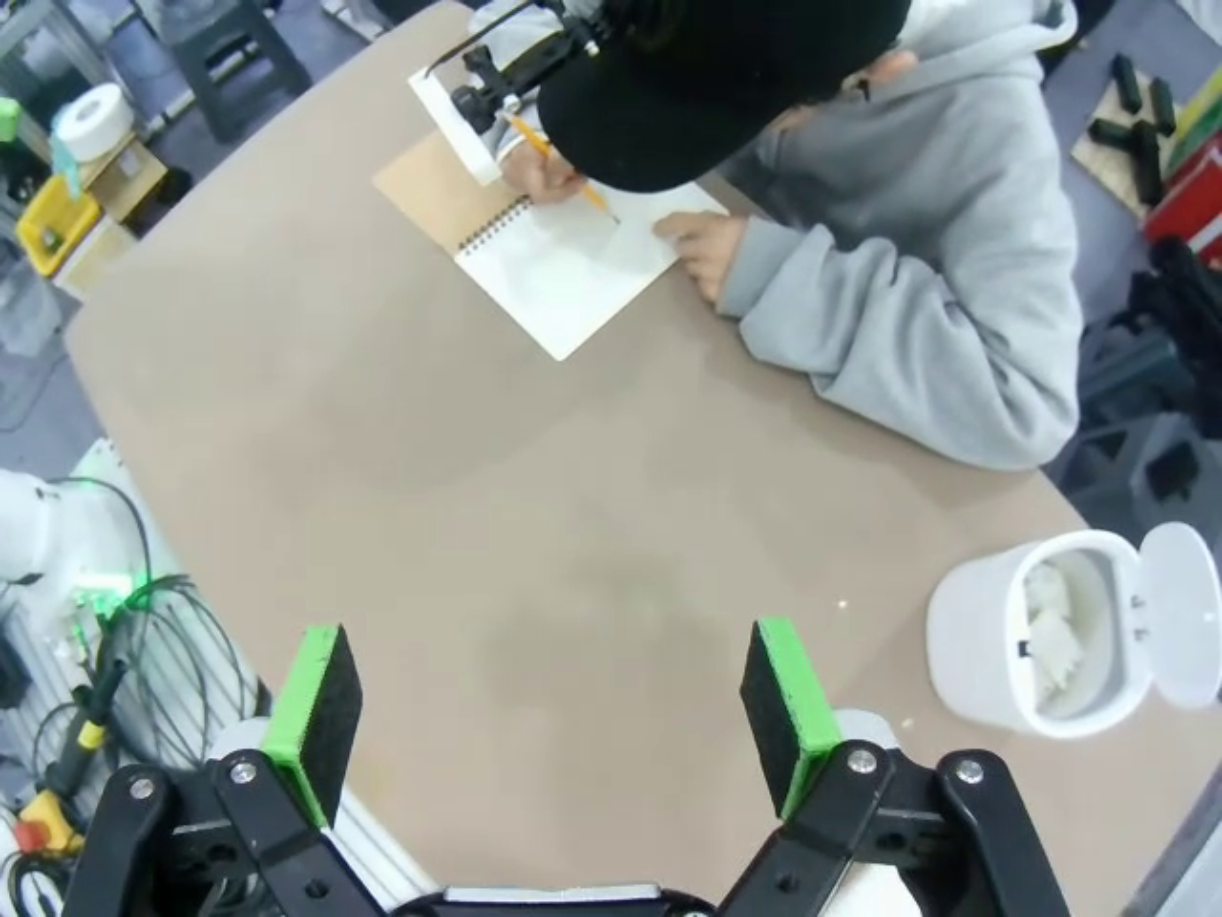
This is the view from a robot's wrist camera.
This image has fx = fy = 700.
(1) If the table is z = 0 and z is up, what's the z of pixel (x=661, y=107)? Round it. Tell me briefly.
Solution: Pixel (x=661, y=107) is 9 inches above the table.
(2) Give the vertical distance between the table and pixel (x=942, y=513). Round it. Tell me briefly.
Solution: Measured up from the table, pixel (x=942, y=513) is at 0 inches.
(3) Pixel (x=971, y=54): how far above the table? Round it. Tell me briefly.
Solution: Measured up from the table, pixel (x=971, y=54) is at 8 inches.
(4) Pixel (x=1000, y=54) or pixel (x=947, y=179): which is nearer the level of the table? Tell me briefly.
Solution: The one that's lower is pixel (x=947, y=179).
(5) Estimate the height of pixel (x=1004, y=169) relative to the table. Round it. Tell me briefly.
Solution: Measured up from the table, pixel (x=1004, y=169) is at 6 inches.
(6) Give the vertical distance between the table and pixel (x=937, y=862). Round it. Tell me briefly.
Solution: Pixel (x=937, y=862) is 17 inches above the table.
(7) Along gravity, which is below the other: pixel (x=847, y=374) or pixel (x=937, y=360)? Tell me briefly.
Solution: Of pixel (x=847, y=374) and pixel (x=937, y=360), pixel (x=847, y=374) is lower.
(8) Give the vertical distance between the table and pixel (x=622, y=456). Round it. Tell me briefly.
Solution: Pixel (x=622, y=456) is 0 inches above the table.
